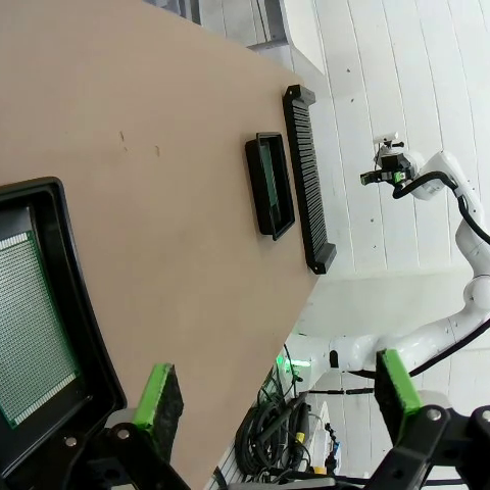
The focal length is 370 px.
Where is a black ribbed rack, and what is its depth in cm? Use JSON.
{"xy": [320, 252], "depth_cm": 99.0}
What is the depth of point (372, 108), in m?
1.910
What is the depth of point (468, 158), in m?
1.847
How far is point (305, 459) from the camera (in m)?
1.137
